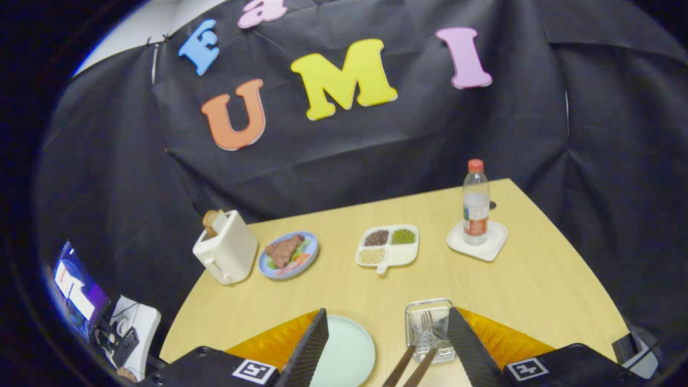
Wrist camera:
Looking through the camera, the bench at (542, 288) is about 12.0 inches away.
A string stretched from the bottle at (476, 204) to the surface at (514, 91) would measure 24.7 inches.
The estimated depth of the divided dish at (387, 245) from the camera is 23.0 inches.
Between the toaster at (225, 247) and the surface at (292, 365), the one that comes first in depth is the surface at (292, 365).
Between the coaster at (490, 247) and the plate at (346, 353), the object deeper in the scene is the coaster.
Between the surface at (514, 91) and the surface at (217, 125), the one that lies farther from the camera is the surface at (217, 125).
